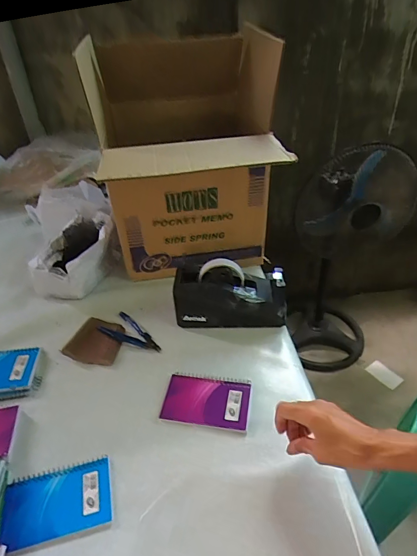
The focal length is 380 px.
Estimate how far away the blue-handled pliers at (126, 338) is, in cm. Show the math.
Edges: (98, 327), (160, 351)
Physical span across the view ~ 12.0 cm
Apparent span = sqrt((160 - 98)**2 + (351 - 327)**2) = 66 px
Depth = focal length * physical span / apparent span = 380 * 12.0 / 66 = 69.1 cm
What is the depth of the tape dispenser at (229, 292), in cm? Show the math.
Edges: (172, 292), (284, 292)
Physical span across the view ~ 20.3 cm
Apparent span = 284 - 172 = 112 px
Depth = focal length * physical span / apparent span = 380 * 20.3 / 112 = 68.9 cm
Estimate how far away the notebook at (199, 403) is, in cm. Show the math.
Edges: (164, 396), (249, 409)
Physical span across the view ~ 12.9 cm
Apparent span = sqrt((249 - 164)**2 + (409 - 396)**2) = 86 px
Depth = focal length * physical span / apparent span = 380 * 12.9 / 86 = 57.0 cm
